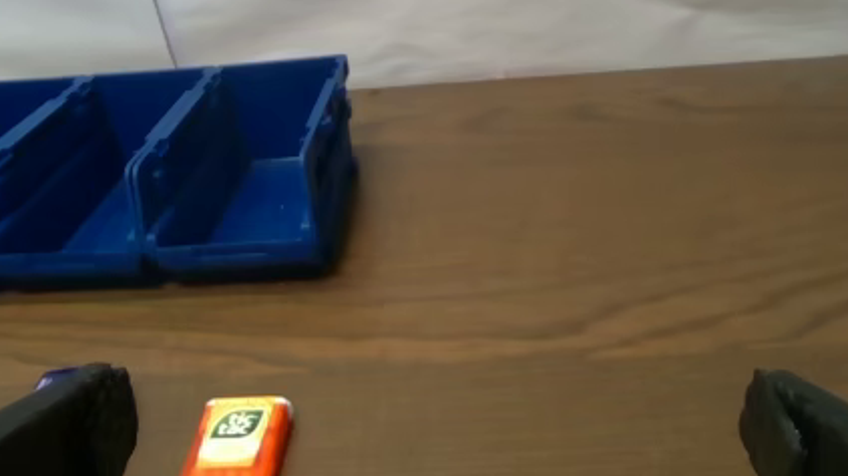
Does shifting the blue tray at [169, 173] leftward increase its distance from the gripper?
Yes.
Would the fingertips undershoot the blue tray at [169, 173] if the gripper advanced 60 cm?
No.
